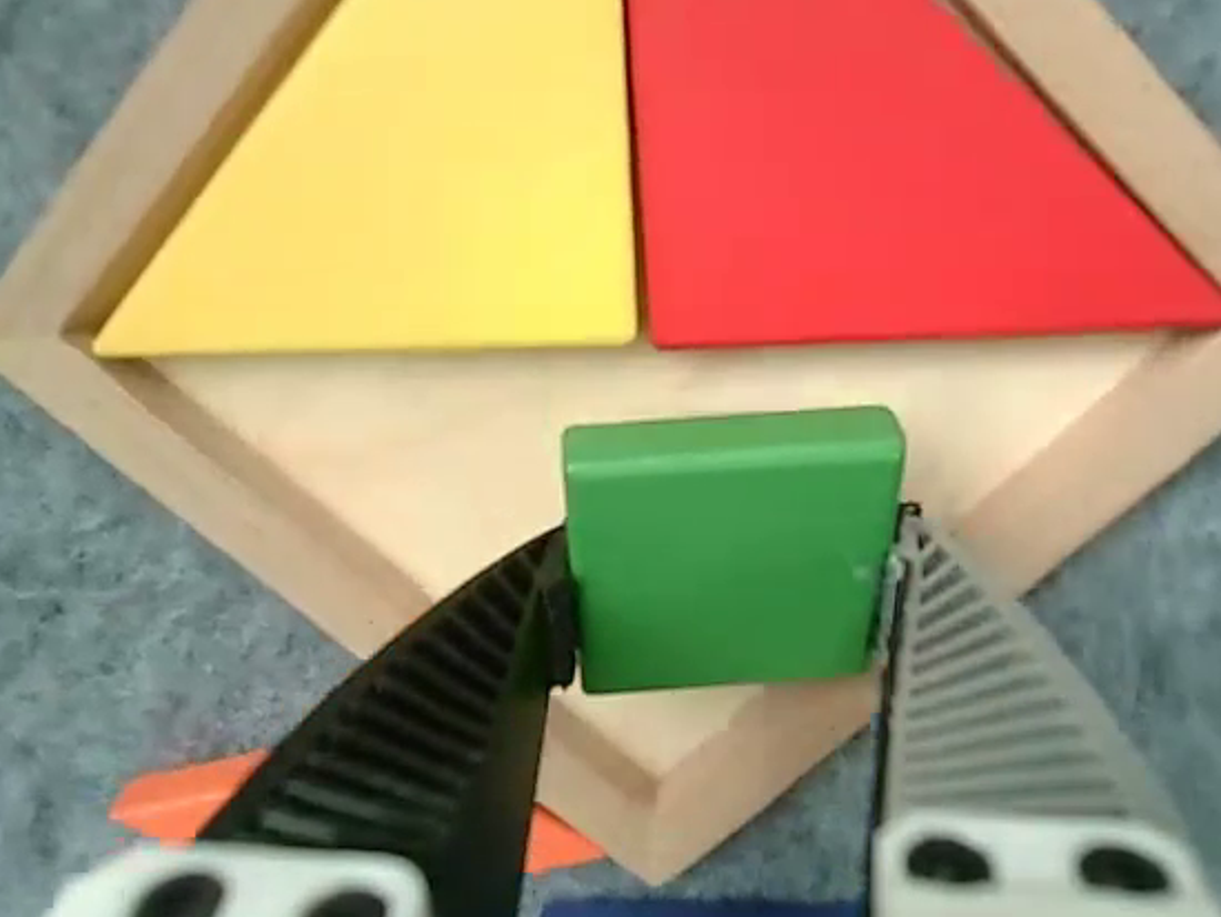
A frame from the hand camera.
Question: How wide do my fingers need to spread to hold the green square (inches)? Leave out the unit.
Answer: 1.5

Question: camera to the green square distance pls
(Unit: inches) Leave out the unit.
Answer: 4.5

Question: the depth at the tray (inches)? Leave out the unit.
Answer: 5.0

